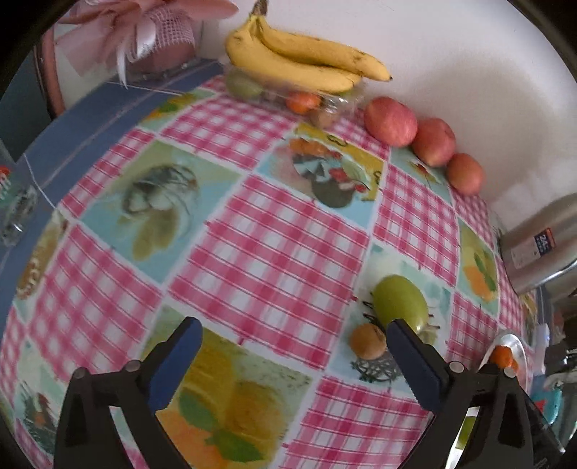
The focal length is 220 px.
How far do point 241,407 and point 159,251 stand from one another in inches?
4.88

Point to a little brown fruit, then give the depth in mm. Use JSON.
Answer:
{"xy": [367, 345], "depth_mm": 138}

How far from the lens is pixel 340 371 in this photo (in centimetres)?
14.2

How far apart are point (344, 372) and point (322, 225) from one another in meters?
0.119

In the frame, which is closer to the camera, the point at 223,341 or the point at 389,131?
the point at 223,341

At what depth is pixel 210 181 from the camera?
0.578 ft

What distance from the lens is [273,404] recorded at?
123 mm

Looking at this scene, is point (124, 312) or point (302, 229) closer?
point (124, 312)

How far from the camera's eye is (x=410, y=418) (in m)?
0.134

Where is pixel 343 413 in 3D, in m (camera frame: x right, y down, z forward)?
(0.038, 0.117, 0.129)

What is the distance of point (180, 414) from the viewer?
0.104 m

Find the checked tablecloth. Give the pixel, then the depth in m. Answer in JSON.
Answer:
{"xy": [263, 249], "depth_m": 0.164}

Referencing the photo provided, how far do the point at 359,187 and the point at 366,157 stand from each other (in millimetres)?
58

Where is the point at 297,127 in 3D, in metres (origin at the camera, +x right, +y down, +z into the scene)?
(0.006, -0.151, 0.233)

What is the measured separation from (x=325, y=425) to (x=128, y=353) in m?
0.148

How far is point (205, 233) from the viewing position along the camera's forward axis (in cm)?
15.8

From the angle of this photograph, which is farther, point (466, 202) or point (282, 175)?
point (466, 202)

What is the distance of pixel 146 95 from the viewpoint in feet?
0.700

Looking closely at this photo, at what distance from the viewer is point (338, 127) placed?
256mm
